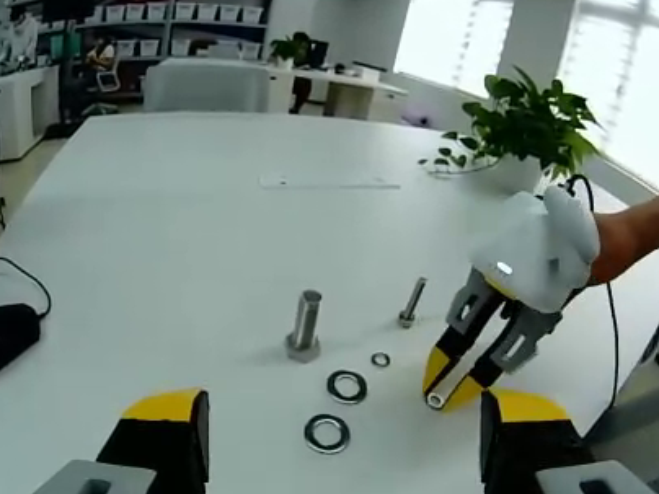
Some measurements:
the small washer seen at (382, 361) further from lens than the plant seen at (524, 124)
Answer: No.
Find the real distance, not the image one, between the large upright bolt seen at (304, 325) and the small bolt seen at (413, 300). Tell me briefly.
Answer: roughly 5.0 inches
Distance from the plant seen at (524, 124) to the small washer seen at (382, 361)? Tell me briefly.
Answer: Straight line: 32.2 inches.
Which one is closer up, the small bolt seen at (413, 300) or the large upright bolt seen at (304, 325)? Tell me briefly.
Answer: The nearer one is the large upright bolt.
